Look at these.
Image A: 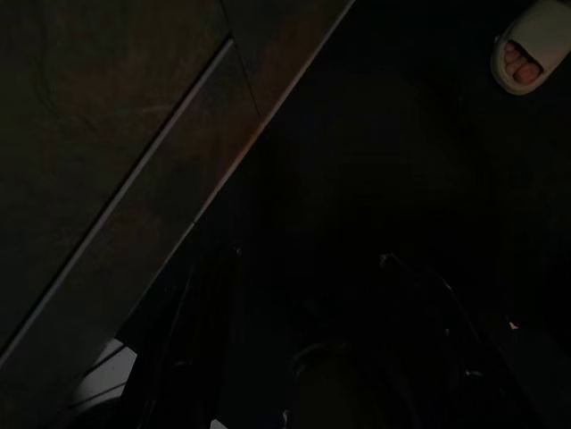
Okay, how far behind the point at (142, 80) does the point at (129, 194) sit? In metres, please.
0.093
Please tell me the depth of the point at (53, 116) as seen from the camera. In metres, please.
0.233
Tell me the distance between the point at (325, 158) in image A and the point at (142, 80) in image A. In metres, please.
0.440
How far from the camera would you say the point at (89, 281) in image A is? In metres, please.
0.421
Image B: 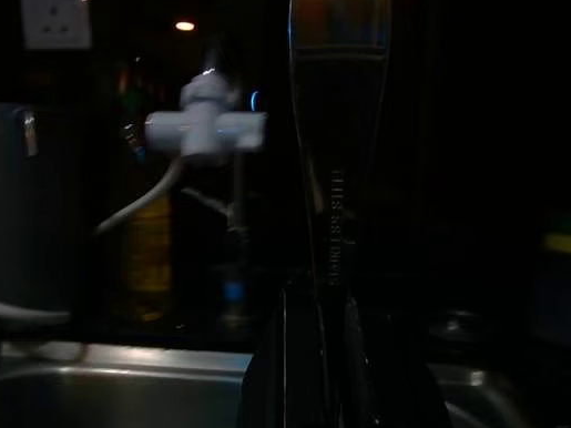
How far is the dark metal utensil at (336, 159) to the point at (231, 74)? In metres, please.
0.268
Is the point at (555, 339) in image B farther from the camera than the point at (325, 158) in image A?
no
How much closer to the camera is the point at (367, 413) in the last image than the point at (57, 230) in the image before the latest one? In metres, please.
0.245
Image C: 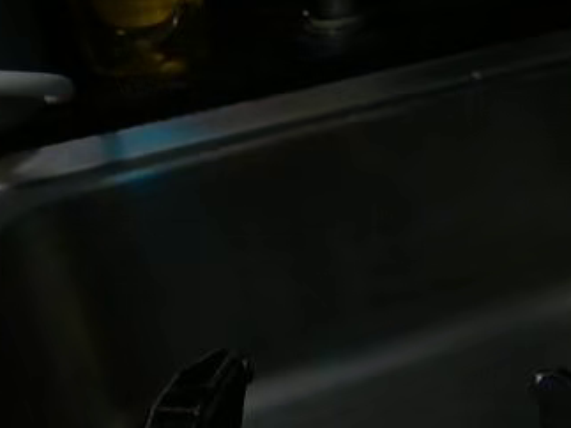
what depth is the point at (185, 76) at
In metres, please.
0.444
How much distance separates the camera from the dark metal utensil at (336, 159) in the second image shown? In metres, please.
0.084
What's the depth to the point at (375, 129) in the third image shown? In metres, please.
0.443
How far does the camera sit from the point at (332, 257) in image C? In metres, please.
0.463
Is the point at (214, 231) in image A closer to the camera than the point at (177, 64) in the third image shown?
no
